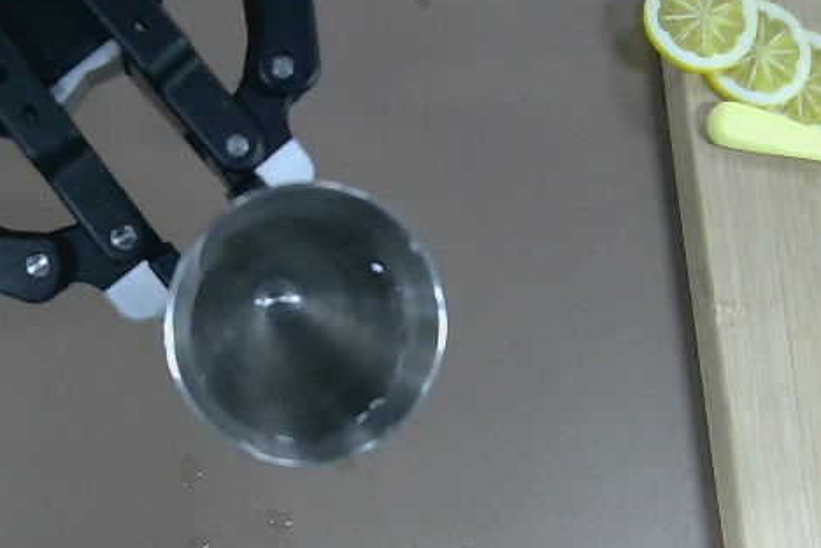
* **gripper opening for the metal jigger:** 4.5 centimeters.
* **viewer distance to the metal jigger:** 16.2 centimeters.
